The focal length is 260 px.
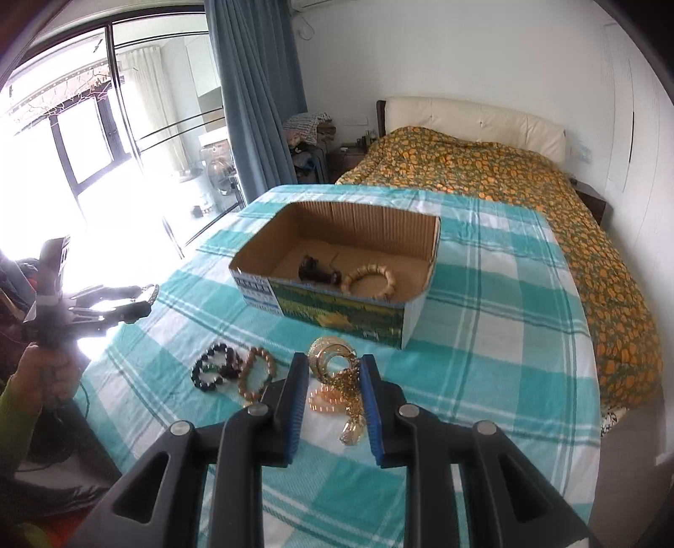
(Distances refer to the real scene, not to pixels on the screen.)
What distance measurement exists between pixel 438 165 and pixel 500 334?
5.570ft

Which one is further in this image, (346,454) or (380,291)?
(380,291)

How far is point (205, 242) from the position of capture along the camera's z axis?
0.638m

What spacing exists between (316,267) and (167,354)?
1.001 ft

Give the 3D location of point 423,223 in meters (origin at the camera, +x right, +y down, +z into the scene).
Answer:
(0.149, -0.111, 0.395)

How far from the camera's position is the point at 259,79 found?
4.559 ft

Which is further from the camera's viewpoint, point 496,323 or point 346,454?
point 496,323

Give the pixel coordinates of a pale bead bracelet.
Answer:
[371,283]

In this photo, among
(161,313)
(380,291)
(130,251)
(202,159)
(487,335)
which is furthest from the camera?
(202,159)

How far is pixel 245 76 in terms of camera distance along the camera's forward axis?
1.301m

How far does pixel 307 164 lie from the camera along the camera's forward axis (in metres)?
2.169

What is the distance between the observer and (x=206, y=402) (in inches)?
11.85

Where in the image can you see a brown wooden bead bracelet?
[257,373]

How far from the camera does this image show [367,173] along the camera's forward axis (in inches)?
64.45

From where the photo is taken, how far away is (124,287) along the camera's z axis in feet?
0.877

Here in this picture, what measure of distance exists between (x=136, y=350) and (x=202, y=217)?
286.6 cm

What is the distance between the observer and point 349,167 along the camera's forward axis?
2328mm

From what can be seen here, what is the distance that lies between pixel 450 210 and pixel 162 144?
320.7 centimetres

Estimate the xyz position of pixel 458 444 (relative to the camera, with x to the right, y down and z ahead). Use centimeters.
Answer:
(3.8, 4.6, 6.2)
